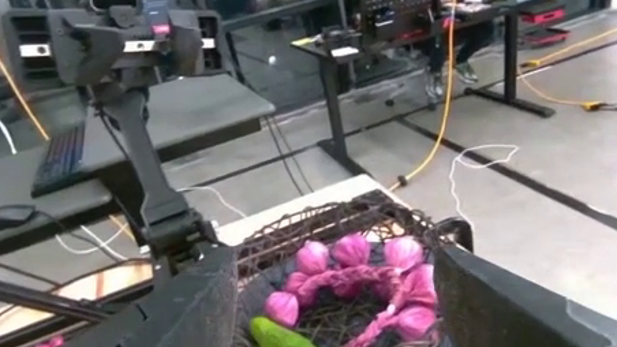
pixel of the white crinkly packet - No white crinkly packet in view.
basket position in the image - (332, 287)
